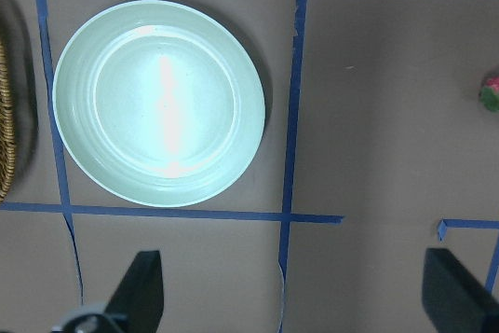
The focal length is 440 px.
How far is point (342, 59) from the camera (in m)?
0.411
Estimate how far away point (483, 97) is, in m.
0.407
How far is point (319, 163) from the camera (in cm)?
44.9
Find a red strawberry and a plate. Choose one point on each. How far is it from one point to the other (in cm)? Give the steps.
Red strawberry: at (498, 94), depth ≈ 39.3 cm
Plate: at (158, 107), depth ≈ 42.4 cm
Offset across the image ≈ 31.5 cm
Depth offset = 42.4 - 39.3 = 3.1 cm
Total distance = sqrt(offset across the image^2 + depth offset^2) = sqrt(31.5^2 + 3.1^2) = 31.7 cm
